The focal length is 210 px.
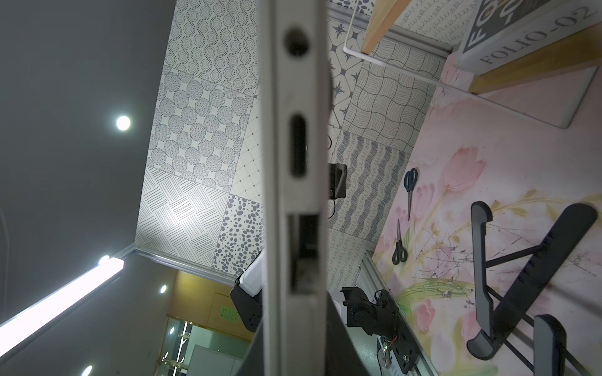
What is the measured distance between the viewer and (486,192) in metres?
0.422

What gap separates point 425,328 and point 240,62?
0.907 meters

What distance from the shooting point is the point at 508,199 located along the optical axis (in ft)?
1.234

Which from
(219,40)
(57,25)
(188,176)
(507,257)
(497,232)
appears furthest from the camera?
(57,25)

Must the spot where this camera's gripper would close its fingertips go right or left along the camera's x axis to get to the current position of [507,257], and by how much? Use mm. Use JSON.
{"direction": "right", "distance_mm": 307}

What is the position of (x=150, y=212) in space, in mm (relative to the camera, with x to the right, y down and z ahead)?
(-599, 109, 856)

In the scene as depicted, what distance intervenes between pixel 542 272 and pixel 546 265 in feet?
0.035

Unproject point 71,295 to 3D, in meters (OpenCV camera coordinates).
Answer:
(-0.632, 0.292, 0.587)

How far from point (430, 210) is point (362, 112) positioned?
393mm

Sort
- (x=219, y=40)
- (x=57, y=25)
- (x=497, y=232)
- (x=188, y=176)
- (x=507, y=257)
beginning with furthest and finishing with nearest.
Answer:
(x=57, y=25) → (x=188, y=176) → (x=219, y=40) → (x=497, y=232) → (x=507, y=257)

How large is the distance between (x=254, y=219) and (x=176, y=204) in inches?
12.53

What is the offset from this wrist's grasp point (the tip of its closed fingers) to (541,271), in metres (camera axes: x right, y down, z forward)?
(0.343, 0.065, 0.202)

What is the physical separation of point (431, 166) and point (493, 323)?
1.305 feet

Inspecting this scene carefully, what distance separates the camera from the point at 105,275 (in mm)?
687

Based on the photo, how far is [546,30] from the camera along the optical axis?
20.3 centimetres

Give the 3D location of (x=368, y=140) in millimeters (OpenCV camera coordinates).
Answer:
(264, -152, 793)

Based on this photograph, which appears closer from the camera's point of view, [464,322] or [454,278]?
[464,322]

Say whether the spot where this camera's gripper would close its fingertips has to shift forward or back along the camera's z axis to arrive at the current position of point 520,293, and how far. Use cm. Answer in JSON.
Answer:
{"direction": "forward", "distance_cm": 22.0}

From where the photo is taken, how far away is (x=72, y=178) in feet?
4.962

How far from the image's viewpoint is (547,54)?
21.7 cm

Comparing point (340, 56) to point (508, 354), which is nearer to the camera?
point (508, 354)

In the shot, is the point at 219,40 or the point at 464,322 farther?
the point at 219,40

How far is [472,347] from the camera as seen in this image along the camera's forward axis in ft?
1.161

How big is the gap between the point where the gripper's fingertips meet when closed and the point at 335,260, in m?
0.839

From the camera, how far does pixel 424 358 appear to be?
17.76 inches

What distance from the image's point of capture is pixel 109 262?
2.373 feet

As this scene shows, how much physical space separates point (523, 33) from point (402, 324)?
0.575 meters
